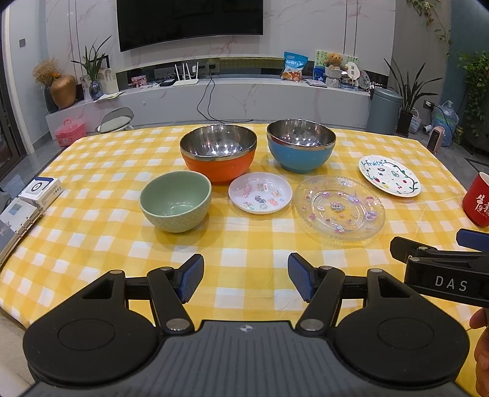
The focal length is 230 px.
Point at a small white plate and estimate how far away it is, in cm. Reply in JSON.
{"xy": [263, 193], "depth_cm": 34.7}
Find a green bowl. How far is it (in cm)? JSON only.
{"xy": [175, 200], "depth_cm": 31.4}
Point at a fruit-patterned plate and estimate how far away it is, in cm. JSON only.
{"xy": [384, 173], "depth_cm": 39.1}
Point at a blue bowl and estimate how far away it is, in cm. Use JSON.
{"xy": [306, 151], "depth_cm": 33.6}
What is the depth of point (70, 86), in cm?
146.4
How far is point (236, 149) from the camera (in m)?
0.38
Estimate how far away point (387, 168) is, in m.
0.41
